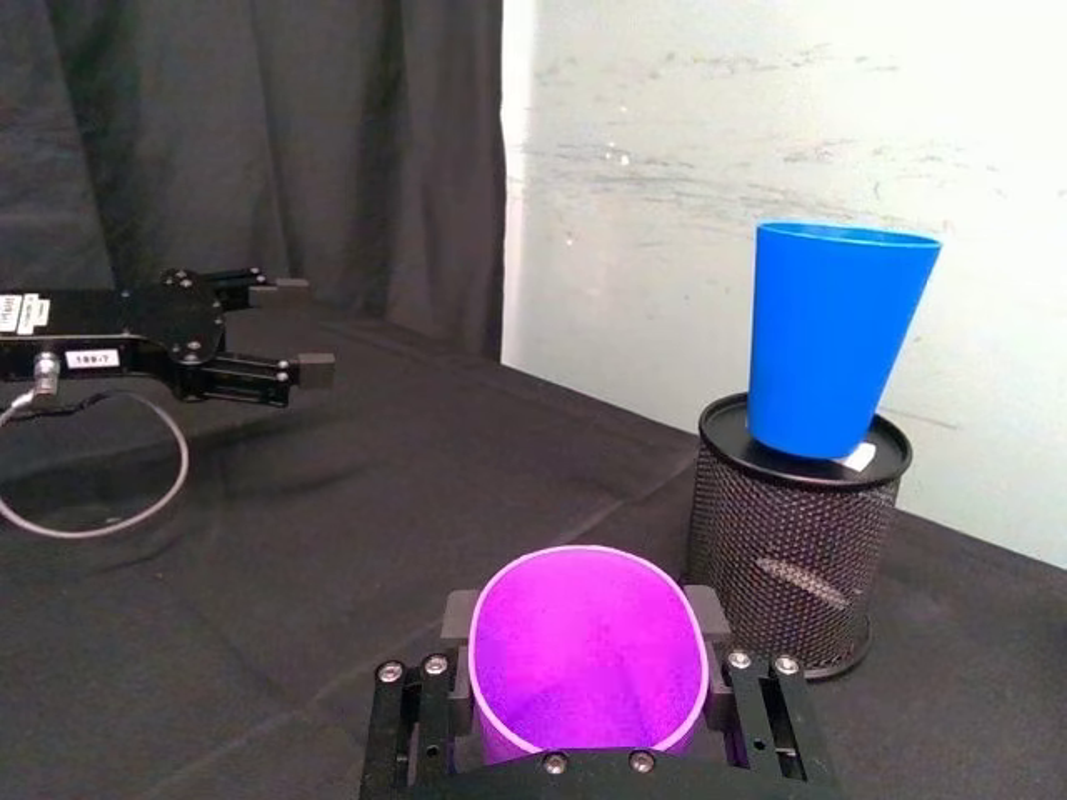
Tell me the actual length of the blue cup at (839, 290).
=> The true length of the blue cup at (839, 290), not its pixel size, is 9.4 cm.
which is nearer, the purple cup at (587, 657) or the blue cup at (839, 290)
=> Between the blue cup at (839, 290) and the purple cup at (587, 657), the nearer to the camera turns out to be the purple cup.
